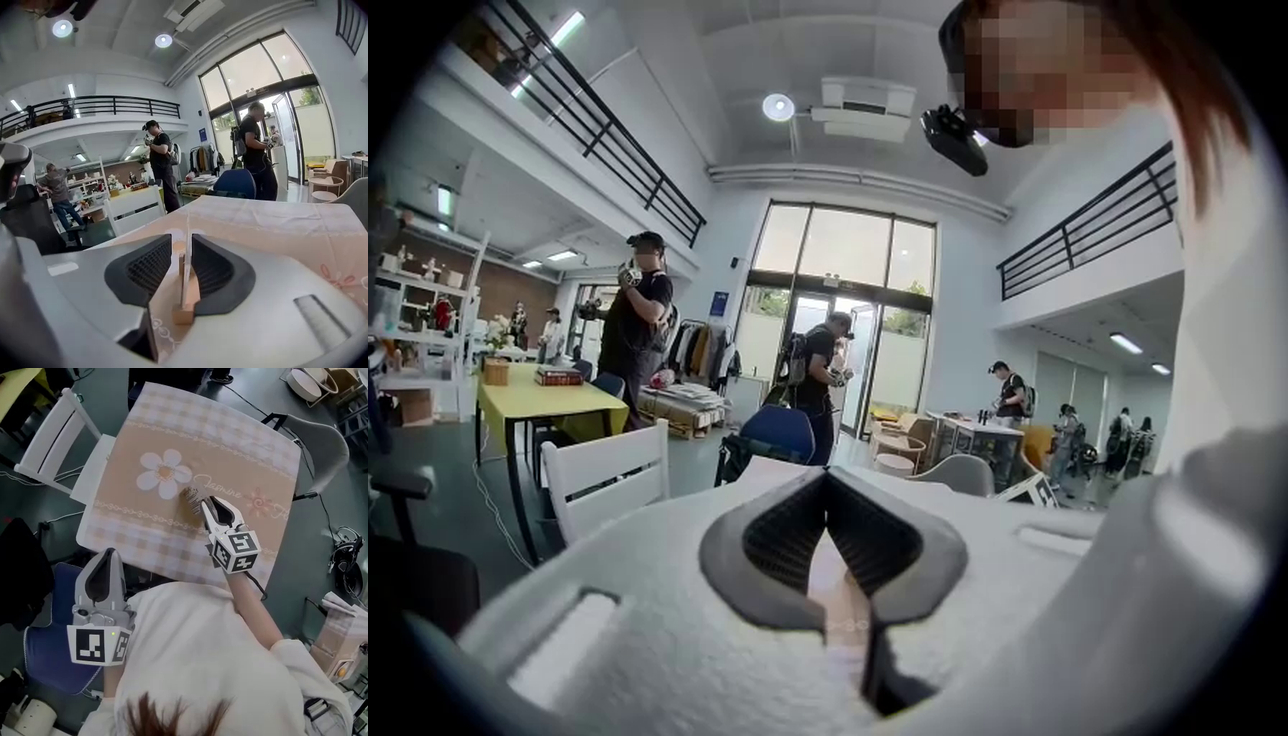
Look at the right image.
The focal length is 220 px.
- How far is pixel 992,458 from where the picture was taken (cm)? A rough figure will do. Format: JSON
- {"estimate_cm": 218}
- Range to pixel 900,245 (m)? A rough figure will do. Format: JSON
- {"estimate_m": 3.87}
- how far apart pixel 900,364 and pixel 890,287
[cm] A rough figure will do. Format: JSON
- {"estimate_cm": 146}
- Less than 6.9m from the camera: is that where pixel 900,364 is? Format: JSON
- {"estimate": true}
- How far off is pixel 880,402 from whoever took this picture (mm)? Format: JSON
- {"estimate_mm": 3753}
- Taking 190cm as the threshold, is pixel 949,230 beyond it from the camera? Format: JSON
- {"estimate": true}
